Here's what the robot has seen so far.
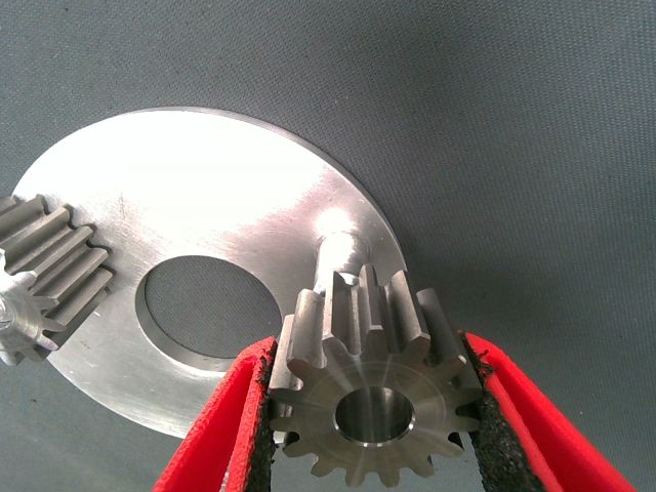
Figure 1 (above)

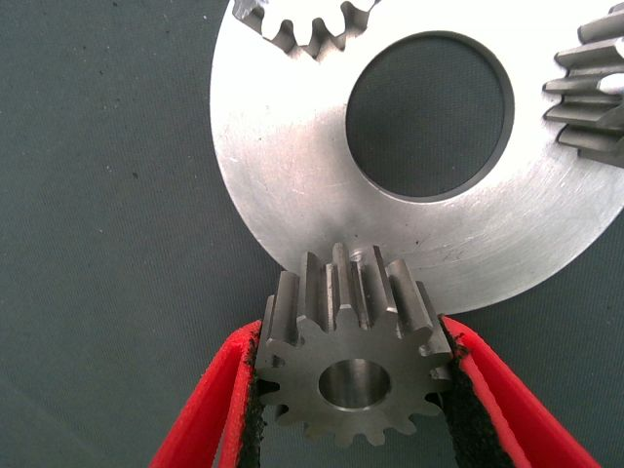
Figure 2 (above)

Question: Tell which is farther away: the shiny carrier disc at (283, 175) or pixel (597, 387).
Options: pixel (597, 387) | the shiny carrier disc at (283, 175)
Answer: pixel (597, 387)

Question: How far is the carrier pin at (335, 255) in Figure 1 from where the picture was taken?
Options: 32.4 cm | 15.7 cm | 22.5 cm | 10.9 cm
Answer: 10.9 cm

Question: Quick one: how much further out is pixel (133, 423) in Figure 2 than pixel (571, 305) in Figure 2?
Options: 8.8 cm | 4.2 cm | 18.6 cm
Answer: 4.2 cm

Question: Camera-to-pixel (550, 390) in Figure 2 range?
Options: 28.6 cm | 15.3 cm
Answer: 15.3 cm

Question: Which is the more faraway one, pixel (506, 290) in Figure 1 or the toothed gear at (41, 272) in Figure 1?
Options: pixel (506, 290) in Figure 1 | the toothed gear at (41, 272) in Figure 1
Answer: pixel (506, 290) in Figure 1

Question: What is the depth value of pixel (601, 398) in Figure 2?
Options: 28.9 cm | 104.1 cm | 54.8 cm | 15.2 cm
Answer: 15.2 cm

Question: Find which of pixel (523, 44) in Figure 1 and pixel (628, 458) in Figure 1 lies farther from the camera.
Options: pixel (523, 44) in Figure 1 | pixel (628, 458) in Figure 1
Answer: pixel (628, 458) in Figure 1

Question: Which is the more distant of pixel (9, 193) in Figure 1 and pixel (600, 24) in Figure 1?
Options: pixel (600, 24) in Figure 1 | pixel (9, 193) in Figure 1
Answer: pixel (9, 193) in Figure 1

